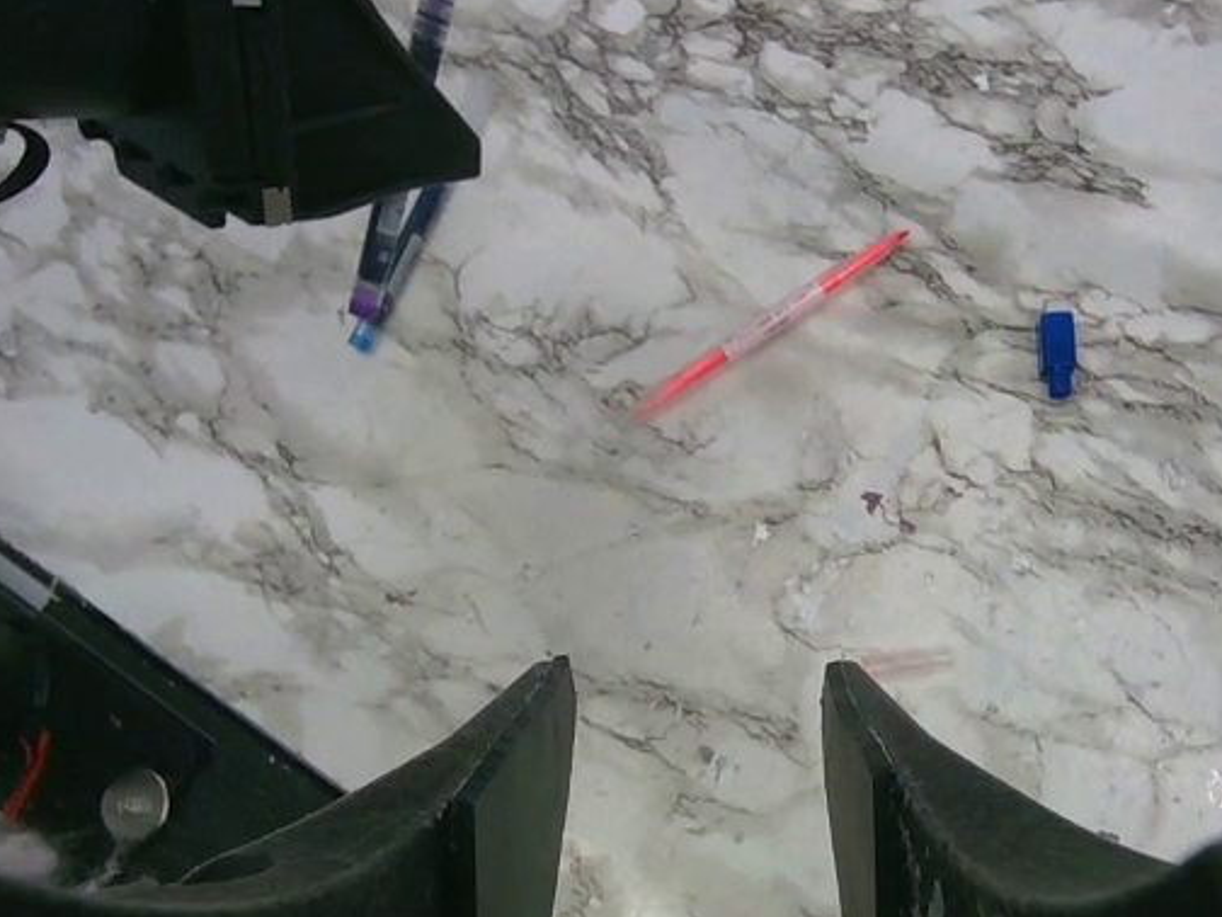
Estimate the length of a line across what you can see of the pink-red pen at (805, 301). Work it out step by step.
Physical span ≈ 13.7 cm
Endpoints: (638, 413), (908, 233)
Span in the image = sqrt((908 - 638)^2 + (413 - 233)^2) = 324 px
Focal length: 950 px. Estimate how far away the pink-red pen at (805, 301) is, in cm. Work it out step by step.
Distance from the camera = focal length * physical span / span in the image = 950 * 13.7 / 324 = 40.2 cm
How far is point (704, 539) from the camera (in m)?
0.385
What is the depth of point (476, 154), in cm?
30.1
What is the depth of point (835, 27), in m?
0.430
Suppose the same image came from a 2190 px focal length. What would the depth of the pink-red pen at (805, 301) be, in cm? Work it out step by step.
Distance from the camera = focal length * physical span / span in the image = 2190 * 13.7 / 324 = 92.6 cm
